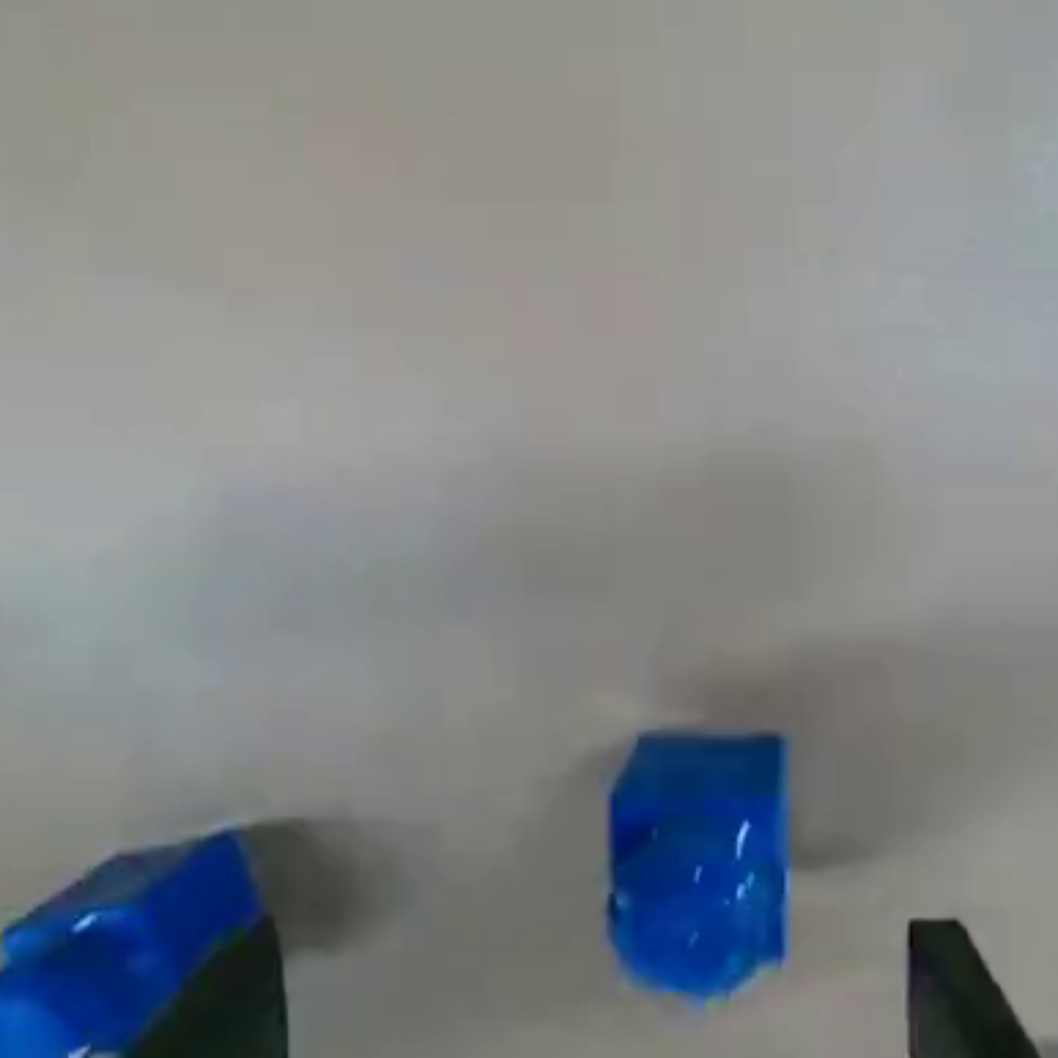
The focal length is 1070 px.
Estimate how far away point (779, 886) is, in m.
0.19
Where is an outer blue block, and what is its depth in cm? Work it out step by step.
Location: (697, 859)
Endpoints: (610, 863), (791, 868)
Span in pixels = √((791 − 610)² + (868 − 863)²) = 181 px
Physical span ≈ 3.2 cm
Depth = focal length × physical span / span in pixels = 1070 × 3.2 / 181 = 18.9 cm
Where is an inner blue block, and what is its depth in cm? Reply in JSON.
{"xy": [113, 952], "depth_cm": 20.0}
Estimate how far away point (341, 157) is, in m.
0.22
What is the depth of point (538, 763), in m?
0.23
